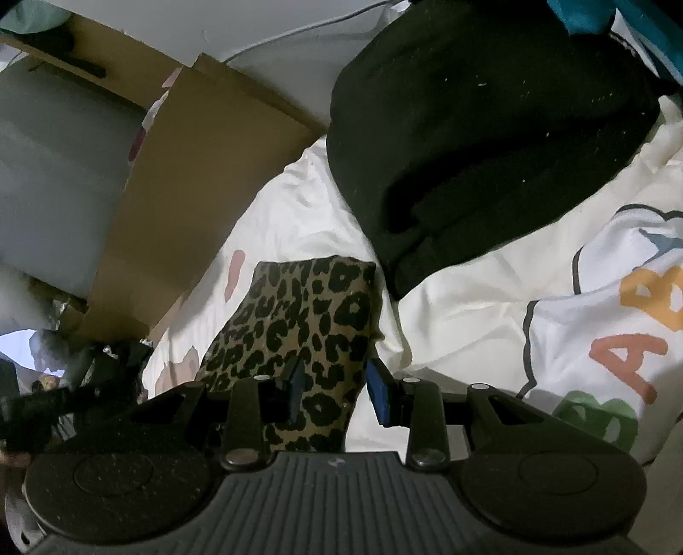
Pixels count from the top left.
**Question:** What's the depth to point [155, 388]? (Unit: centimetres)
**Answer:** Around 48.8 centimetres

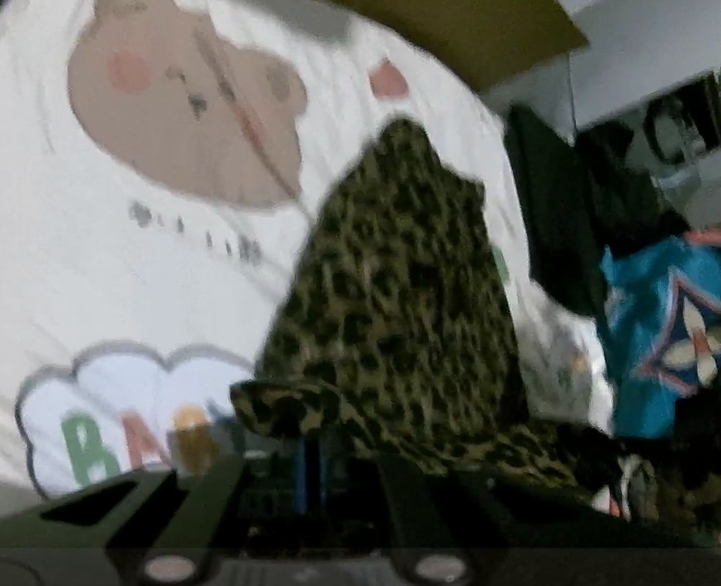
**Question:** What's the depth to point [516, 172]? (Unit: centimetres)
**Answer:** Around 58.4 centimetres

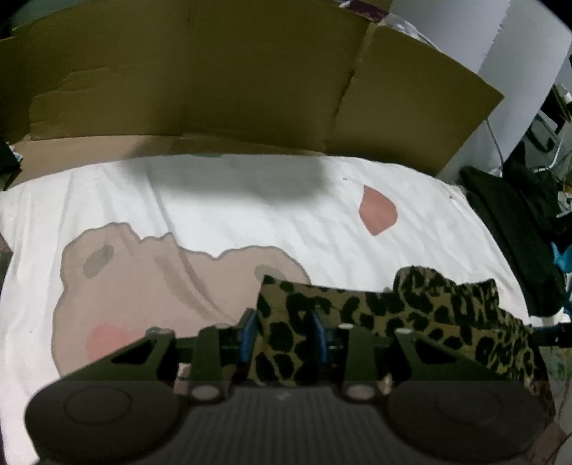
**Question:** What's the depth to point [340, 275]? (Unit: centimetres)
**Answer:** Around 22.7 centimetres

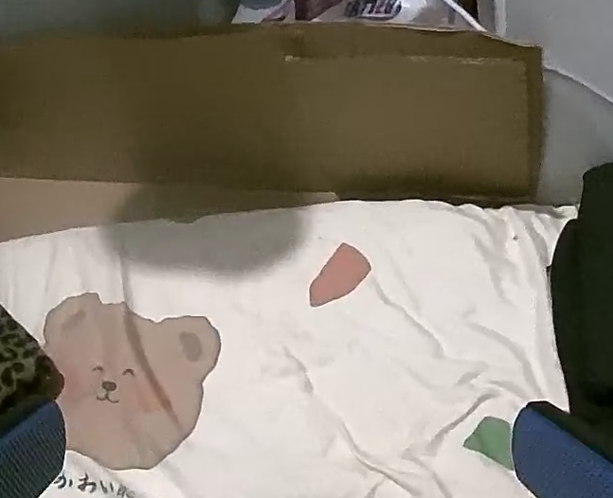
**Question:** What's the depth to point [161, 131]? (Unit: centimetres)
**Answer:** Around 73.7 centimetres

